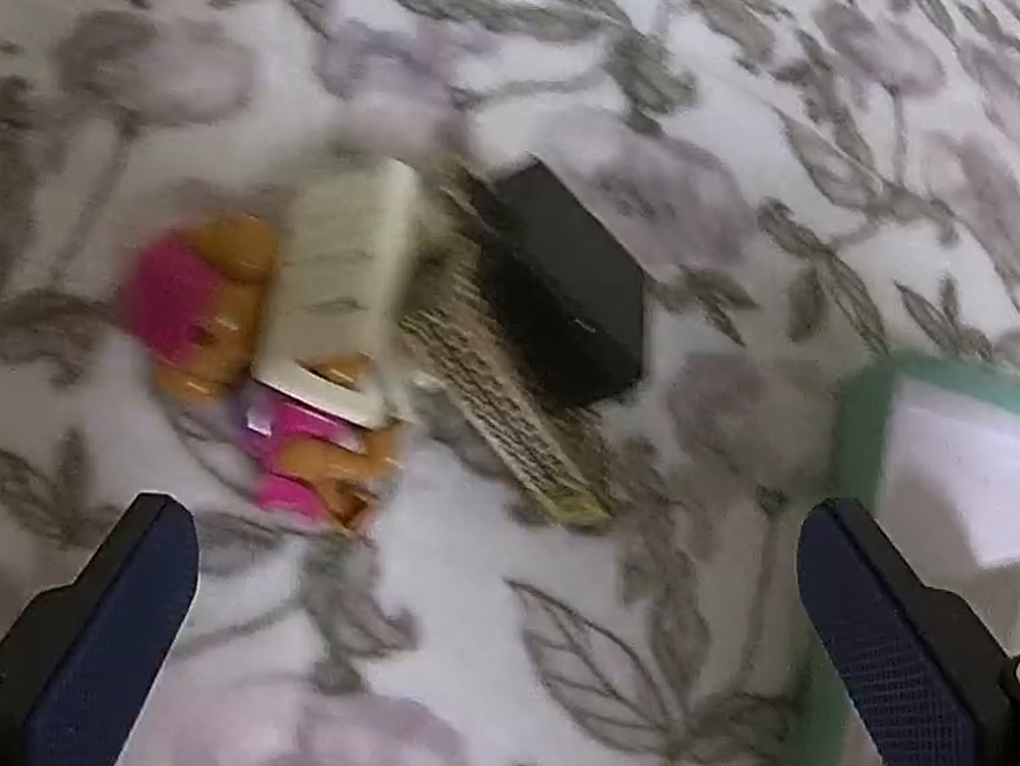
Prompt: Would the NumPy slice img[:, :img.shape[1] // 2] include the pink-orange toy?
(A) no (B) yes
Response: B

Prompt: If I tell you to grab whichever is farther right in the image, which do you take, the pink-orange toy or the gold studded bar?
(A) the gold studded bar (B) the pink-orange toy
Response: A

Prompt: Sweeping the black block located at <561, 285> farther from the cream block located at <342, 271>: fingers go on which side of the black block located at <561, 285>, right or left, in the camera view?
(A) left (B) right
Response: A

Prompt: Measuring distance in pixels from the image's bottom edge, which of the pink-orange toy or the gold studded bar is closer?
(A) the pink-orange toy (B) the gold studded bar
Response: B

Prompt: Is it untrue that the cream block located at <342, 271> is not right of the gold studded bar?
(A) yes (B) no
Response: B

